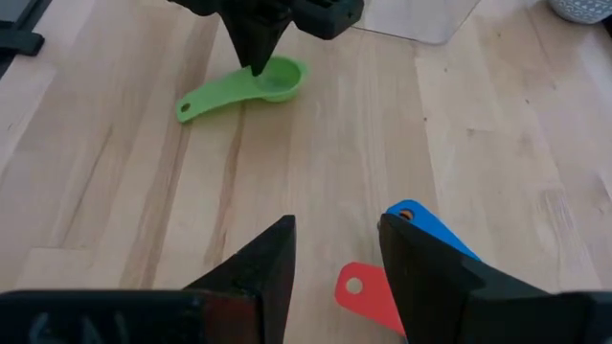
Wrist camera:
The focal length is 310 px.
Which is at a greater distance from the camera, the spot at (281, 199) or the spot at (531, 20)? The spot at (531, 20)
From the camera, how far is the spot at (537, 55)? Roughly is fine. 0.39 m
Give me the depth of the spot at (448, 151). Roughly is fine. 0.31 m
Measure how far the spot at (310, 196) and the spot at (161, 178) are from each other. Roughly is fine. 0.13 m
Which object, the spot at (549, 78) or the spot at (161, 178), has more distance to the camera? The spot at (549, 78)
